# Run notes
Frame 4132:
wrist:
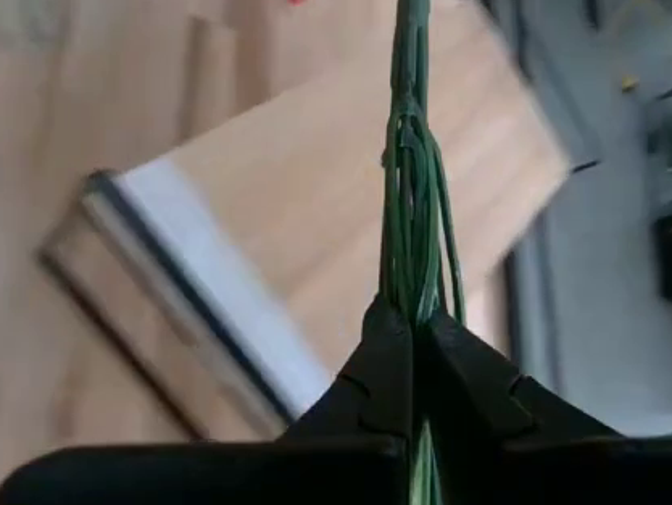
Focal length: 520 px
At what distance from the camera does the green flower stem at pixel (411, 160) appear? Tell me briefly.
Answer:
Somewhere near 0.10 m.
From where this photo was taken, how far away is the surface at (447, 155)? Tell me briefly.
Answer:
Close to 0.42 m.
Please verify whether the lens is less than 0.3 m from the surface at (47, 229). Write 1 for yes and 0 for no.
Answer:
0
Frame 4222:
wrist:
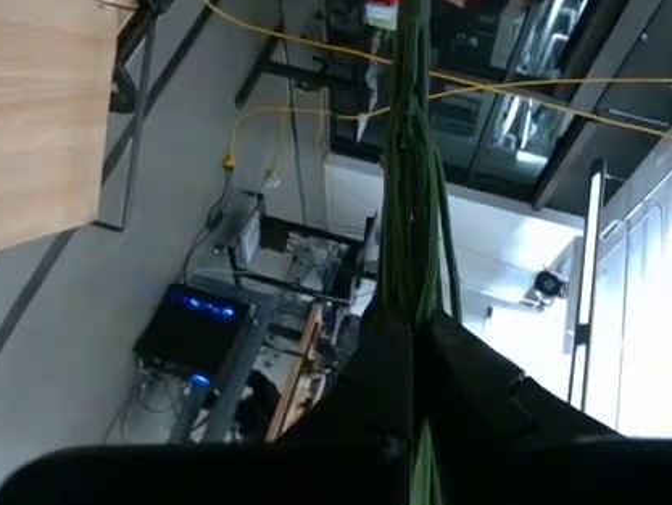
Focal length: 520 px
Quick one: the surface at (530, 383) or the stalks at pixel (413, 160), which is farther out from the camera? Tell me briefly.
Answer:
That's the stalks at pixel (413, 160).
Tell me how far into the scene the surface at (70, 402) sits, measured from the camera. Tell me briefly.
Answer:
About 2.49 m.
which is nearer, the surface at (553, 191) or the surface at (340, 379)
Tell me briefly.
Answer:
The surface at (340, 379) is the nearer one.
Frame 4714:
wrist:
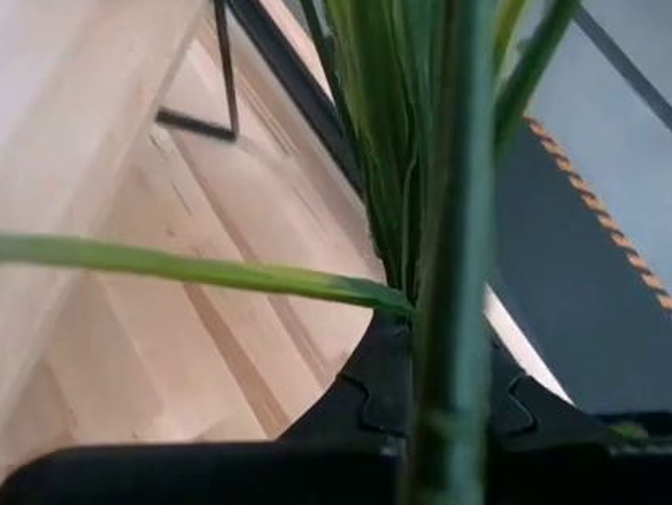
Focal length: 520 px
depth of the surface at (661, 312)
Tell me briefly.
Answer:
I'd estimate 1.32 m.
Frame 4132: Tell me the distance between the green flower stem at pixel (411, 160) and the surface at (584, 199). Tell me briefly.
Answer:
Around 2.65 m.
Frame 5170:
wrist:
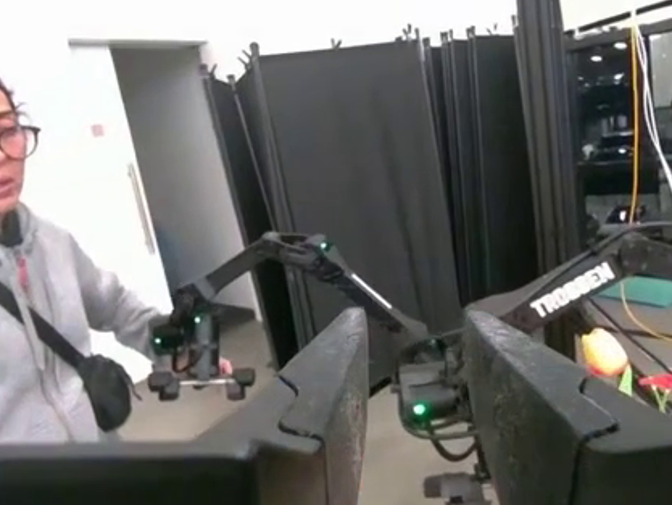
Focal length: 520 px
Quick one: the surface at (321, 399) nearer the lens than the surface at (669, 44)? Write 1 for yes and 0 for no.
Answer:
1
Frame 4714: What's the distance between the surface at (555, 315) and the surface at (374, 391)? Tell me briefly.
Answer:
Best guess: 1.35 m.
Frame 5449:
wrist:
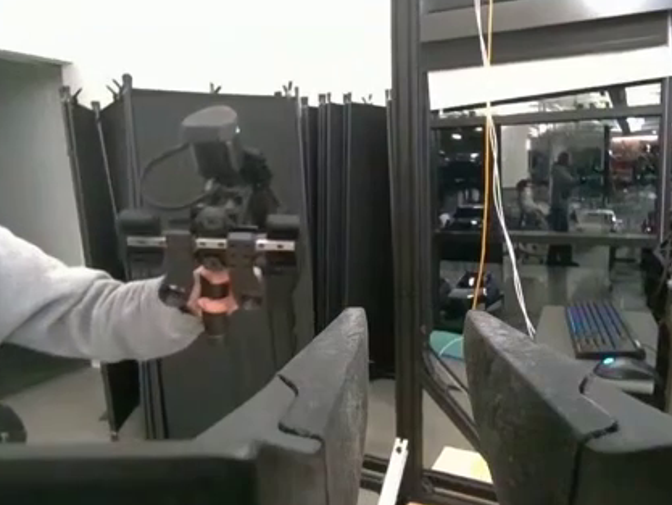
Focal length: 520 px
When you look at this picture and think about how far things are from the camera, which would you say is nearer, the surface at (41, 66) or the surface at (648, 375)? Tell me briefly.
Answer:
The surface at (648, 375), by the look of it.
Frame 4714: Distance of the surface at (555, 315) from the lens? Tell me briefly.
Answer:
It's 1.29 m away.
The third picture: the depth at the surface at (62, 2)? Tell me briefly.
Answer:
The camera is 0.25 m from the surface at (62, 2).
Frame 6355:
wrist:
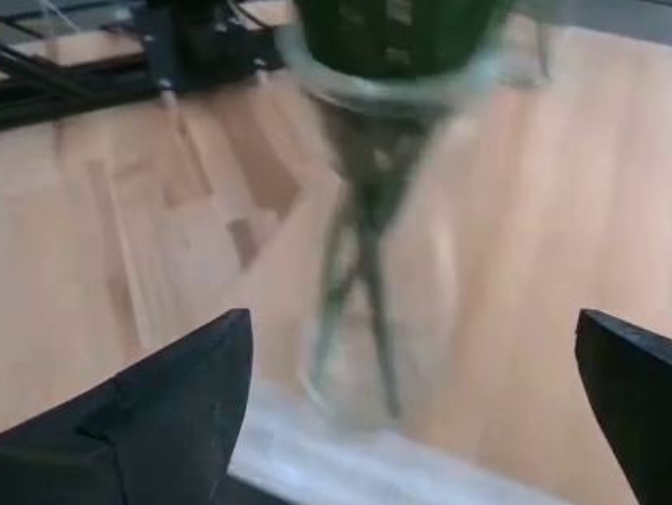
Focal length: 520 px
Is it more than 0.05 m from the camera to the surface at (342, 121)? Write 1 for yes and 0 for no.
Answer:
1
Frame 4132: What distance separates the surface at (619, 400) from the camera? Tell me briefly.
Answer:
Roughly 2.26 m from the viewpoint.
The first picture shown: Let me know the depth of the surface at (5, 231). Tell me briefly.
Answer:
Roughly 0.37 m from the viewpoint.
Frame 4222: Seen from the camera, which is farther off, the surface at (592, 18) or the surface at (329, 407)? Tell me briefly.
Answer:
Looks like the surface at (592, 18).
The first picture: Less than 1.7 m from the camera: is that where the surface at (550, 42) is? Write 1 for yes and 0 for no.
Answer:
0
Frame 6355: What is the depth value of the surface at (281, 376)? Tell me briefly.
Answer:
The depth is 0.21 m.
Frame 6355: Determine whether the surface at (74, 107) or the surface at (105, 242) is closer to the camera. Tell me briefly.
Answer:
The closer one is the surface at (105, 242).
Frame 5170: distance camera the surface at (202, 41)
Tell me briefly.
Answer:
That's 3.71 m.
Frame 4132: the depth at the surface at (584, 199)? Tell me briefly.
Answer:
That's 2.46 m.
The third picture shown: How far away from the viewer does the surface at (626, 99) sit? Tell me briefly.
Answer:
Approximately 1.56 m.
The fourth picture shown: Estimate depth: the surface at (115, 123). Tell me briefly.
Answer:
I'd say 3.60 m.
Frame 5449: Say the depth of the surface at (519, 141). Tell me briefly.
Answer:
Depth: 4.18 m.
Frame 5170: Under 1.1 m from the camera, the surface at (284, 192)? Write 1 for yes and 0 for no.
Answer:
0
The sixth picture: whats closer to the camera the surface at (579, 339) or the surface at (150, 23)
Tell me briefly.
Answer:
The surface at (579, 339) sits closer.
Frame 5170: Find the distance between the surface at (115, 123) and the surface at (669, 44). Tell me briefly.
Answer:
Close to 3.93 m.
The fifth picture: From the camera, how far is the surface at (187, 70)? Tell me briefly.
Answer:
3.37 m.
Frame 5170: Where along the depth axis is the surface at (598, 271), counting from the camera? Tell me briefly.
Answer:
About 0.55 m.
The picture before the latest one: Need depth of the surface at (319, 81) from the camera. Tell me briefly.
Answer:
It's 3.51 m away.
